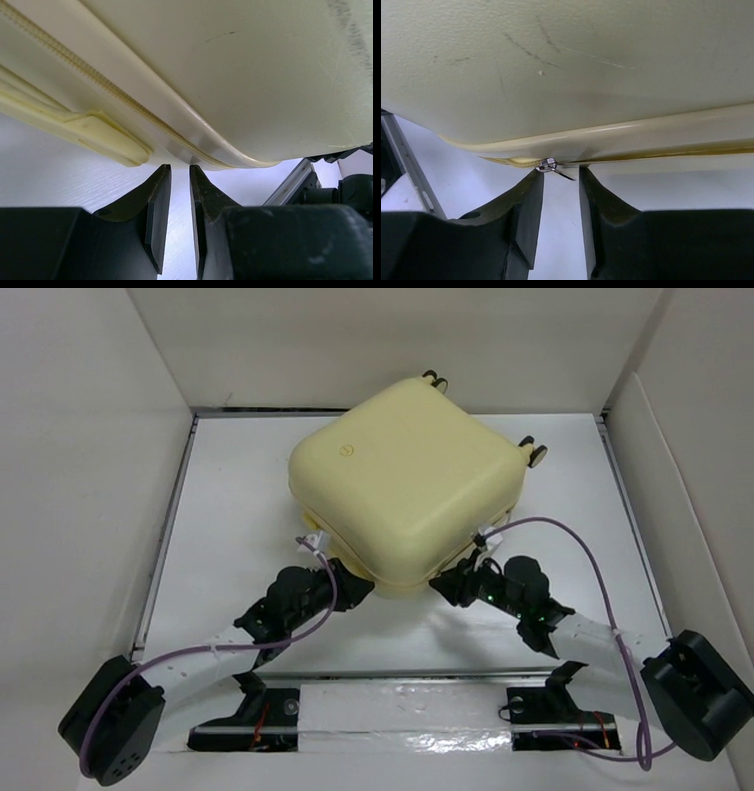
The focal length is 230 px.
Q: lateral offset of the moulded cream handle at <87, 127> from the end effector's fingertips. I need it in centimetres. Left: 5.3 cm
What's the remaining forward stroke to the moulded cream handle at <87, 127> (centimetres)? 1.0 cm
